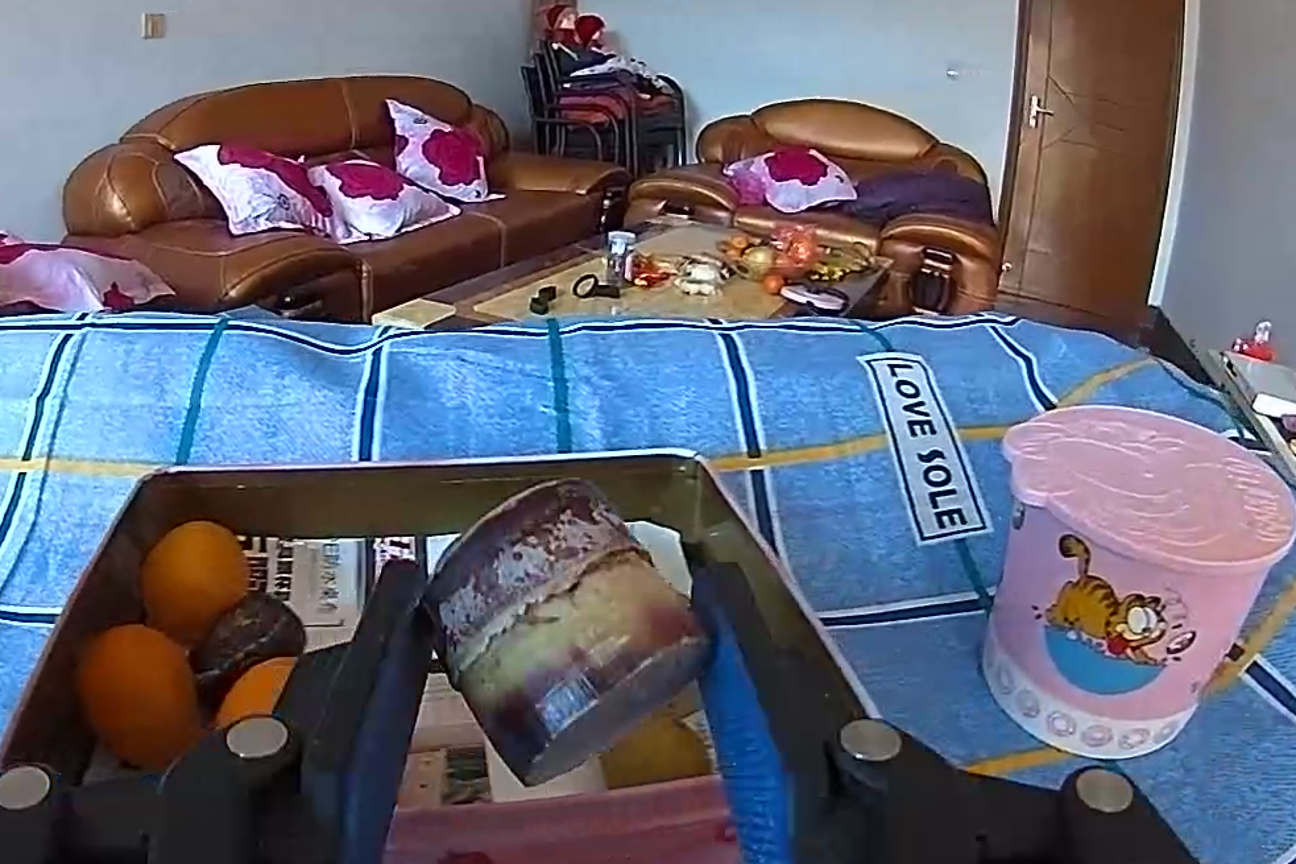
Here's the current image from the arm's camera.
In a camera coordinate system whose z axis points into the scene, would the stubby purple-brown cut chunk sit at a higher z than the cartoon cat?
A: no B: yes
A
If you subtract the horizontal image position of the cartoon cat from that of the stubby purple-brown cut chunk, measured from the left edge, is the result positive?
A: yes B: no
B
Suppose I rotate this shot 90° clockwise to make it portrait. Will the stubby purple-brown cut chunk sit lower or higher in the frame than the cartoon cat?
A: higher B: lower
A
